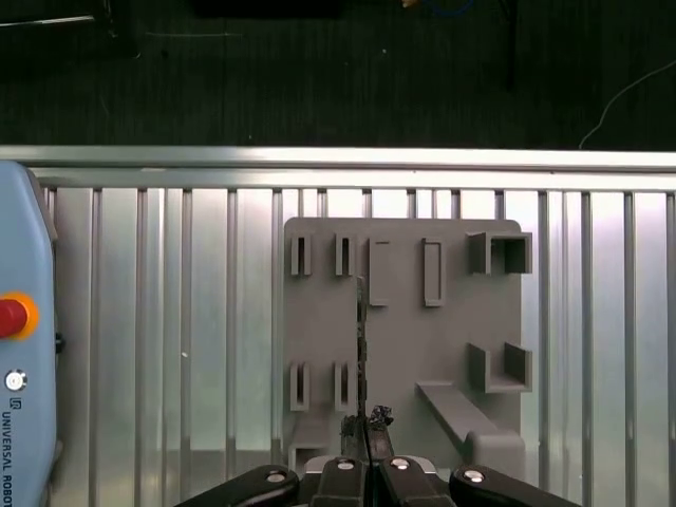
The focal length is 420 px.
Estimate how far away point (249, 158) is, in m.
0.37
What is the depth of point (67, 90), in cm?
116.2
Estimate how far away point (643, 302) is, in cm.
37.6
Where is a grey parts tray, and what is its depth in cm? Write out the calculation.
Pixel: (449, 367)
Opposite edges: (284, 346), (522, 348)
Apparent size = √((522 − 284)² + (348 − 346)²) = 238 px
Physical size ≈ 19.7 cm
Distance from the camera = focal length × physical size / apparent size = 420 × 19.7 / 238 = 34.8 cm
